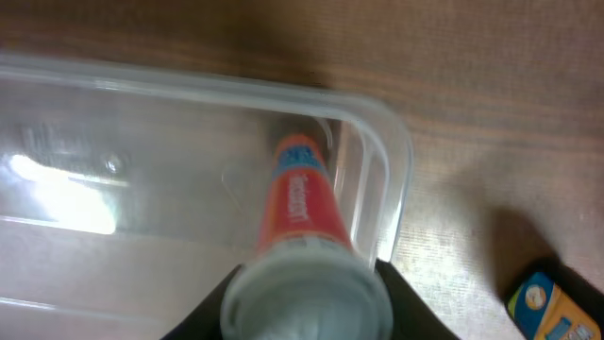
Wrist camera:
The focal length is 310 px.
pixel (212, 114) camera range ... 7.5in
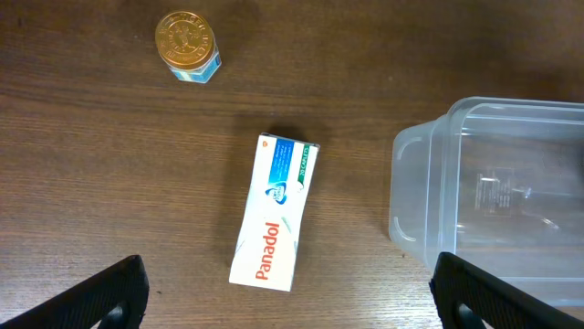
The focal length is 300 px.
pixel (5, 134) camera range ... 9.2in
